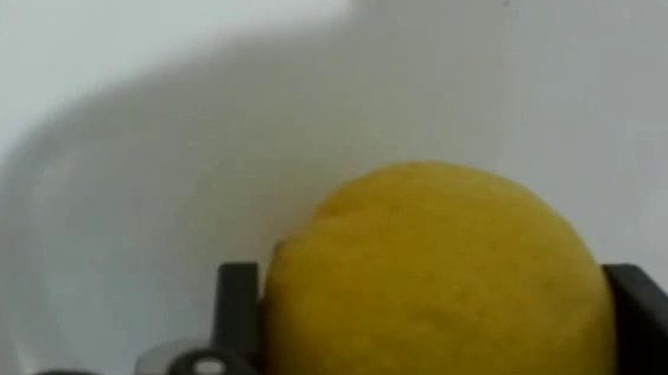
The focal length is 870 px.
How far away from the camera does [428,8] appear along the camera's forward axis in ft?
0.652

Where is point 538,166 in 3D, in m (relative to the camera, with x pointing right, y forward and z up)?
(0.050, 0.218, 0.005)

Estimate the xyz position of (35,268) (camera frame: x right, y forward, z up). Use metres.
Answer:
(-0.055, 0.157, -0.015)

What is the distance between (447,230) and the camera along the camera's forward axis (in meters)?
0.148

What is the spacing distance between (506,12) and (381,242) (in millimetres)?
87

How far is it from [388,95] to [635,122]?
0.076 meters

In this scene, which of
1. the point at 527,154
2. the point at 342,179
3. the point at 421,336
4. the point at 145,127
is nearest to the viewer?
the point at 421,336

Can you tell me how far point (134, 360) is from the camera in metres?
0.168

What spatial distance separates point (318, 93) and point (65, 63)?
0.054 m

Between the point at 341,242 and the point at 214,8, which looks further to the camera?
the point at 214,8

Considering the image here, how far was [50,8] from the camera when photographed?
156 millimetres

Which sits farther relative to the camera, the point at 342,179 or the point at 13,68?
the point at 342,179

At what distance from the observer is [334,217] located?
154mm

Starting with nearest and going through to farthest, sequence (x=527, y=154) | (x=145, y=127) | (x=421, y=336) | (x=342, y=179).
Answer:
(x=421, y=336), (x=145, y=127), (x=342, y=179), (x=527, y=154)

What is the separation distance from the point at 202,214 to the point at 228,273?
0.025 metres

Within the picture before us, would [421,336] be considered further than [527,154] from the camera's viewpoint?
No

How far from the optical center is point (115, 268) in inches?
6.51

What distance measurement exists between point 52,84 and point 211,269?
0.048 m

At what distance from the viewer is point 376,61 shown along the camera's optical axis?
19.3 centimetres

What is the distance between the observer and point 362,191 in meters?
0.159

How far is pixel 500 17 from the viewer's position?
0.209m

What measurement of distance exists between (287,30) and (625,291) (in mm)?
83

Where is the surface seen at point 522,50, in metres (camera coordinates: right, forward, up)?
(0.045, 0.213, 0.033)
